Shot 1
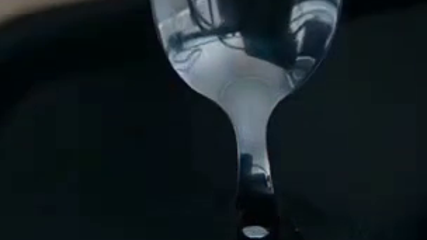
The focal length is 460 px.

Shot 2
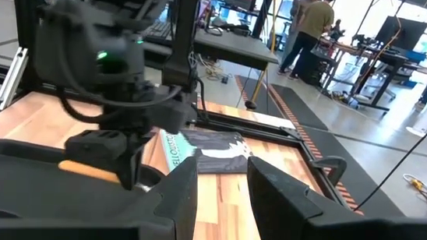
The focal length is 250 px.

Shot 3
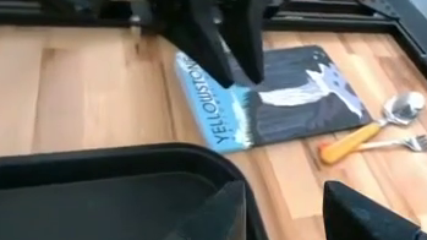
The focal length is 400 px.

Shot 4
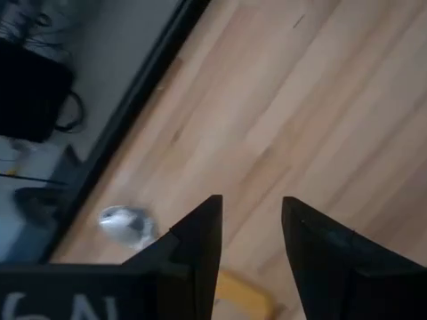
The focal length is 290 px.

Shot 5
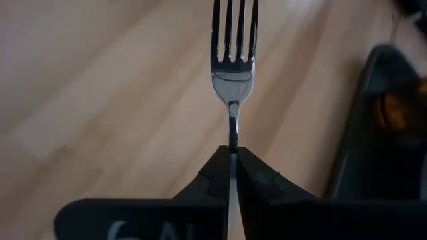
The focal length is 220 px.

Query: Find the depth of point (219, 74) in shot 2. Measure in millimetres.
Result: Roughly 3585 millimetres from the viewpoint.
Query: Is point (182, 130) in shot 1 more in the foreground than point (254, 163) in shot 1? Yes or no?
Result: no
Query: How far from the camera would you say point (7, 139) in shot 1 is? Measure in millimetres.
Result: Point (7, 139) in shot 1 sits about 157 millimetres away.
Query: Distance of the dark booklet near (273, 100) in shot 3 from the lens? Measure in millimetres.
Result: The dark booklet near (273, 100) in shot 3 sits about 471 millimetres away.
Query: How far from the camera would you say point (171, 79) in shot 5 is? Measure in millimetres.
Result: It's about 159 millimetres away.
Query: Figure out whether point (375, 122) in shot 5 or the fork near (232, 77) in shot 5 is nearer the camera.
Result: the fork near (232, 77) in shot 5
